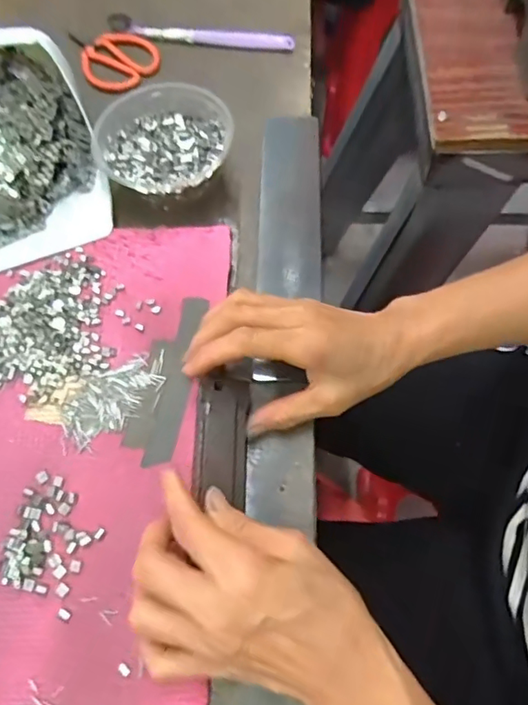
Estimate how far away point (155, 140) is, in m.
0.406
